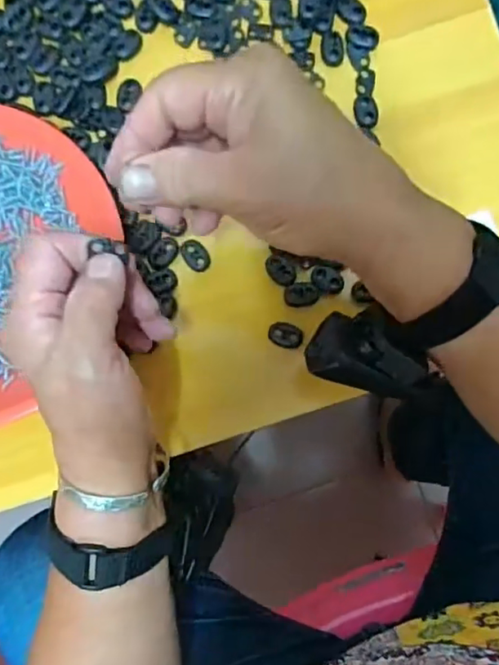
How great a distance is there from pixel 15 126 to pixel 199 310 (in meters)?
0.157

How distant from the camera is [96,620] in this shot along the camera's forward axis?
26.4 centimetres

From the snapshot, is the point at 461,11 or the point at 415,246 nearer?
the point at 415,246

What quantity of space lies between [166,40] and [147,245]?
138 millimetres

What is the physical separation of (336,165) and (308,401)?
0.171m

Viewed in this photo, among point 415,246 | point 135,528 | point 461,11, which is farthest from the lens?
point 461,11

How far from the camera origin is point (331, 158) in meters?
0.231

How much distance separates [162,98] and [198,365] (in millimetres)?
165

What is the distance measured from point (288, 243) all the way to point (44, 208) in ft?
0.647

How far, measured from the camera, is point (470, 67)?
0.385m

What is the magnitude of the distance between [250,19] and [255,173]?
0.221m

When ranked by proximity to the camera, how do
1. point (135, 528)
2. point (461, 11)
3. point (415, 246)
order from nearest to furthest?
point (415, 246), point (135, 528), point (461, 11)

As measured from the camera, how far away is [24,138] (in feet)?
1.208

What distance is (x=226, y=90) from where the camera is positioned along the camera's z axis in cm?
23.3

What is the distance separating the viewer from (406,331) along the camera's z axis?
273mm

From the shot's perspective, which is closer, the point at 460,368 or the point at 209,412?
the point at 460,368

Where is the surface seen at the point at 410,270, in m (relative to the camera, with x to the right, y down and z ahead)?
(0.070, -0.024, 0.244)

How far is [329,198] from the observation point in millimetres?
232

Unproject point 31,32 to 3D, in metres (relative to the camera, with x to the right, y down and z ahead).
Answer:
(-0.141, -0.189, 0.402)

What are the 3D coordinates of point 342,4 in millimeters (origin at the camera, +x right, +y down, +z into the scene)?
(62, -207, 397)

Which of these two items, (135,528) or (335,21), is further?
(335,21)

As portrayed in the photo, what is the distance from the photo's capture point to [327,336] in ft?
0.943

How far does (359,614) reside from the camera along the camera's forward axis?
1.588ft
